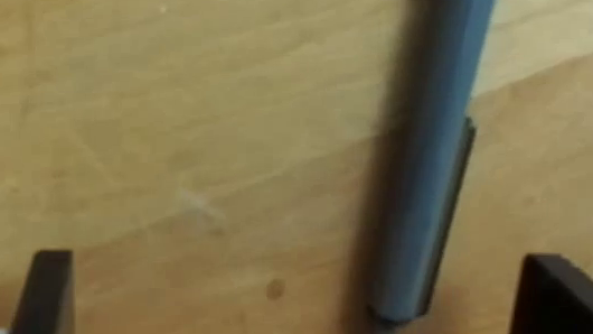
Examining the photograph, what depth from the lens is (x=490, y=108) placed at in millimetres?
173

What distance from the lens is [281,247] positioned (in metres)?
0.177

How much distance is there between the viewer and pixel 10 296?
0.171 metres

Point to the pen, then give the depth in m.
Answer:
(458, 55), 0.161 m

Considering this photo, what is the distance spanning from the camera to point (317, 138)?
16.9cm

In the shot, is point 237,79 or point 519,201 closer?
point 237,79

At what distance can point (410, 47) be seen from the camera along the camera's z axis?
165 millimetres

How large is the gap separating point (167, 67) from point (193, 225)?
35mm

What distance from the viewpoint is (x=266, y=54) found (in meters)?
0.161

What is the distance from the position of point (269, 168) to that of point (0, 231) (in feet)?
0.189

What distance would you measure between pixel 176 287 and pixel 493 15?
8.4cm

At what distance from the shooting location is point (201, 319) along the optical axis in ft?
0.594

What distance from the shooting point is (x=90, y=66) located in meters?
0.155

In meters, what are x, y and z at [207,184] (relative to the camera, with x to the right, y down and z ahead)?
(-0.018, 0.004, 0.169)

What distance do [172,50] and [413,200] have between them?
56mm

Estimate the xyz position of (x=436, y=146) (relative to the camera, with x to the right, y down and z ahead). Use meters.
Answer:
(0.026, -0.004, 0.167)

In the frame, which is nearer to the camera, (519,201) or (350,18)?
(350,18)
